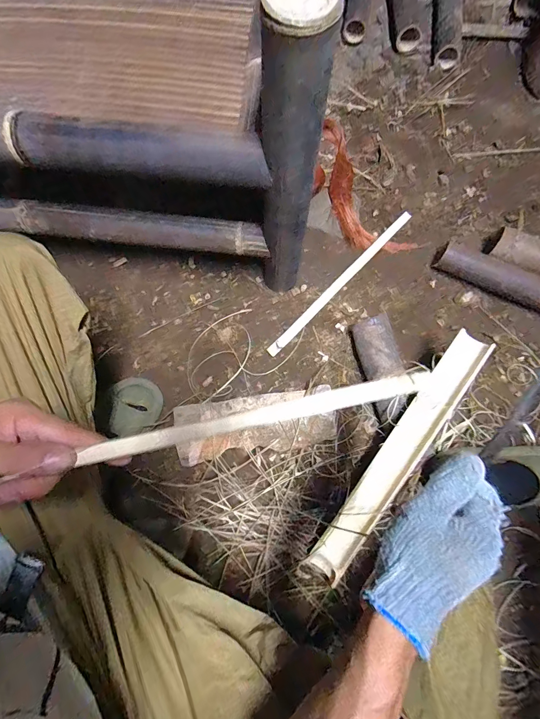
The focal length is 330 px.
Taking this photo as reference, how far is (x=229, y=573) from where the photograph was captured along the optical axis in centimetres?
57.9

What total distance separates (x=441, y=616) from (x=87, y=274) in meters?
0.802

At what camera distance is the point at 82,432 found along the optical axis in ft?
0.850

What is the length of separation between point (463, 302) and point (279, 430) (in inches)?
19.74

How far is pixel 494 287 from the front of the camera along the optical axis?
2.347ft

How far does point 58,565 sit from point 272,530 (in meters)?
0.353

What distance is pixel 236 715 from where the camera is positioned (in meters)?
0.329

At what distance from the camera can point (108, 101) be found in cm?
43.6

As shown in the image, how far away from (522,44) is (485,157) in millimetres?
362

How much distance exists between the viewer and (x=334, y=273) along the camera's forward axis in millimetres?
739

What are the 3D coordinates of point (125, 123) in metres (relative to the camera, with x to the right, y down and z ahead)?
(-0.185, -0.301, 0.415)

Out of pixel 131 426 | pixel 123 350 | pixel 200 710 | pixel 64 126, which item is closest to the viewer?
pixel 200 710

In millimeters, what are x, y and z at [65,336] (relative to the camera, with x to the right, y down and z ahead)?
(-240, -27, 386)

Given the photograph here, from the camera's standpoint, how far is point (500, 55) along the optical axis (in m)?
0.885

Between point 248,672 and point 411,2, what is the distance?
147.2 cm

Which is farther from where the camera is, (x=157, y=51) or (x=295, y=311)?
(x=295, y=311)

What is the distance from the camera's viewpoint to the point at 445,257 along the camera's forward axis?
2.331 ft

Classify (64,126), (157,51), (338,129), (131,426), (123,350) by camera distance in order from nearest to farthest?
(64,126) < (157,51) < (131,426) < (123,350) < (338,129)

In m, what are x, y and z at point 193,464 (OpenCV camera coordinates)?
(-0.140, 0.192, 0.609)

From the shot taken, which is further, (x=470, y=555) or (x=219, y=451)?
(x=219, y=451)

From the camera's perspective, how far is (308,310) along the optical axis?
707 millimetres

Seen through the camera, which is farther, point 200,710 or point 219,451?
point 219,451

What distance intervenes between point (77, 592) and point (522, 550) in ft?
2.320
